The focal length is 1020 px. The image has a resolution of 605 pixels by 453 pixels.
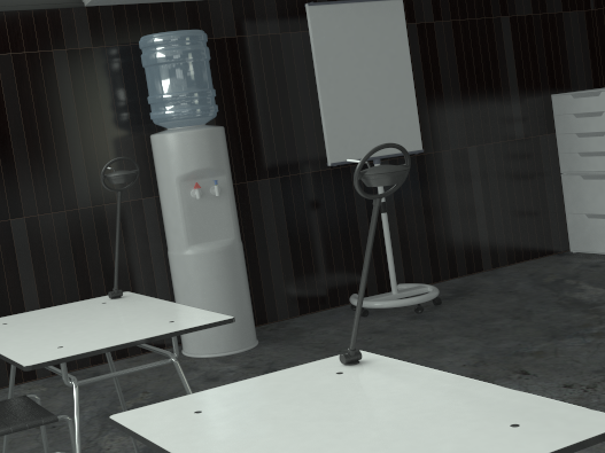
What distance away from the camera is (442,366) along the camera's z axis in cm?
488

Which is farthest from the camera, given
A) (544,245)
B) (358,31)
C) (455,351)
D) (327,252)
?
(544,245)

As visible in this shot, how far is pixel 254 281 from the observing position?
20.3ft

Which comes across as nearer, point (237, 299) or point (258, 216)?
point (237, 299)

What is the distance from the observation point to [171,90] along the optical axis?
540 centimetres

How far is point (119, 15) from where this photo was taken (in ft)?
18.6

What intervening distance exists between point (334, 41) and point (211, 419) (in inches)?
160

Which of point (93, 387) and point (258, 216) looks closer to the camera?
point (93, 387)

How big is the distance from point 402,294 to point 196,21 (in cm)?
206

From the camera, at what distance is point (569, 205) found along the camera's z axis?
294 inches

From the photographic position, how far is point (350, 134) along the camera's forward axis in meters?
6.05

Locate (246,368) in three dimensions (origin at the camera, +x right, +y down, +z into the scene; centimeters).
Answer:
(-29, 73, 525)

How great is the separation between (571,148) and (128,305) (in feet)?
14.9

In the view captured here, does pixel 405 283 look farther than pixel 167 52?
Yes

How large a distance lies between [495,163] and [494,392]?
16.9ft

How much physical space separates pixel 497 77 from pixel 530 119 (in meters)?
0.43

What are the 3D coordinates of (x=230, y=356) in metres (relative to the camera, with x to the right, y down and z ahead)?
(-0.39, 0.70, 5.56)

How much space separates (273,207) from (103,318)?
2794 millimetres

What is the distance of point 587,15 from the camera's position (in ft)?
25.1

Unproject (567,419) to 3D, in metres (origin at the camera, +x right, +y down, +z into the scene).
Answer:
(0.50, 0.36, 1.97)

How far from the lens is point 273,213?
6.24 m

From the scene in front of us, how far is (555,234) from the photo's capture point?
7531 mm

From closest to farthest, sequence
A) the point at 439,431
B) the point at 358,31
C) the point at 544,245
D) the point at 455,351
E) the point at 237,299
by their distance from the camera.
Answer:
the point at 439,431 < the point at 455,351 < the point at 237,299 < the point at 358,31 < the point at 544,245
